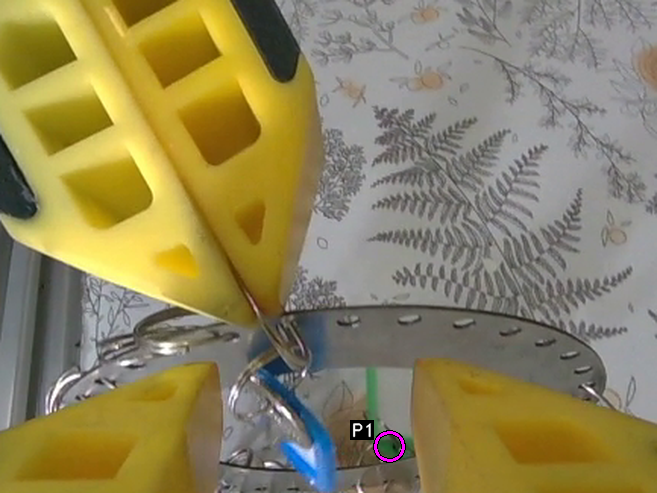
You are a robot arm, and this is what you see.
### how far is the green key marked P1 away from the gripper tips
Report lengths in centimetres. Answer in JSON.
{"answer_cm": 14.5}

